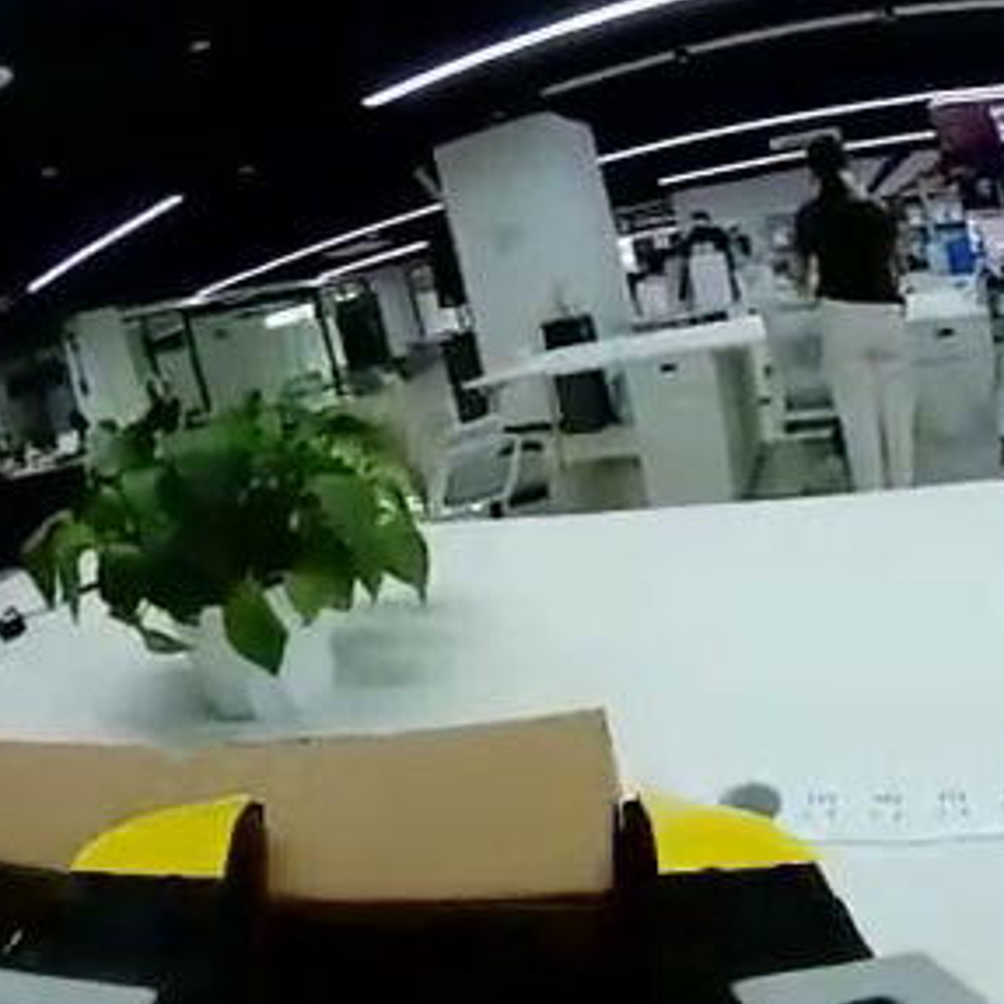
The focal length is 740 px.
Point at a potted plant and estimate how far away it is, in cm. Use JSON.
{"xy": [236, 529], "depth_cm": 57.3}
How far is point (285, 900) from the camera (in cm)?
9.4
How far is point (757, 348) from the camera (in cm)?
306.6
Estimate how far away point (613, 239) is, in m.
5.35
